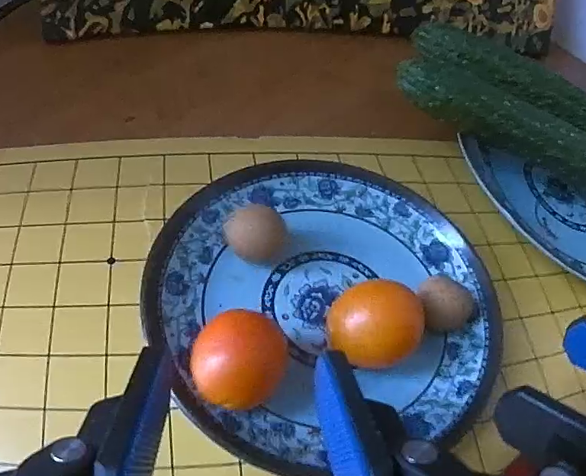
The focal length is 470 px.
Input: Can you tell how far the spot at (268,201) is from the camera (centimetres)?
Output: 21.8 centimetres
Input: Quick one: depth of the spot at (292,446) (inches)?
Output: 5.8 inches
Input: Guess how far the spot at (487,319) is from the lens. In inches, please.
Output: 7.4 inches
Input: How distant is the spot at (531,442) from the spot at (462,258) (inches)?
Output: 4.5 inches
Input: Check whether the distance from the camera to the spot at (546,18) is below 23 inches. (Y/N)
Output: Y
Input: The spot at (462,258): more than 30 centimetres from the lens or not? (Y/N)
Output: N
